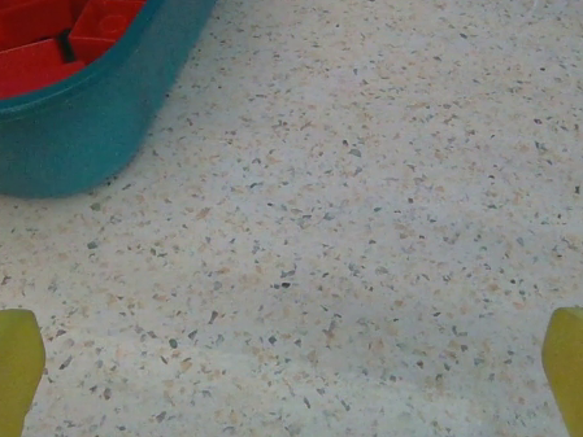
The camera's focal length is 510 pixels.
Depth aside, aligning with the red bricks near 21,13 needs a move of 4.7 inches left and 1.0 inches up.
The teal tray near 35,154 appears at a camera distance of 6.7 inches.
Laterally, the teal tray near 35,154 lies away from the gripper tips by 3.4 inches left.
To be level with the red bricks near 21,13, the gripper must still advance 6.3 inches.
